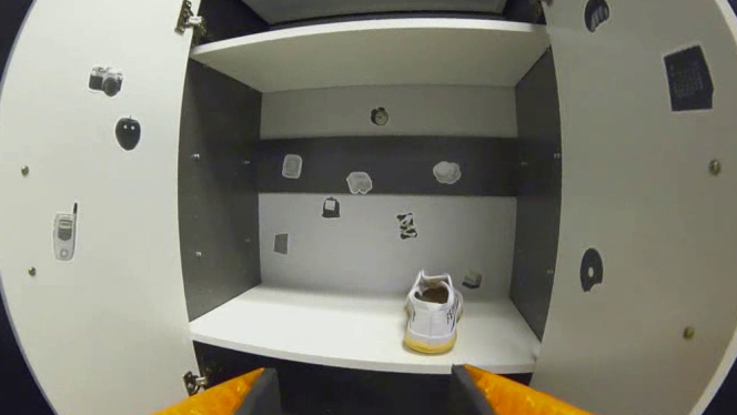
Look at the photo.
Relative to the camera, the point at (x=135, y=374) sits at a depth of 31.0 centimetres.
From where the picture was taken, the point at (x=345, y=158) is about 67.0 centimetres away.
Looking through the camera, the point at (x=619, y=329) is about 19.5 centimetres away.
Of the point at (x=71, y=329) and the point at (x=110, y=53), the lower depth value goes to the point at (x=71, y=329).
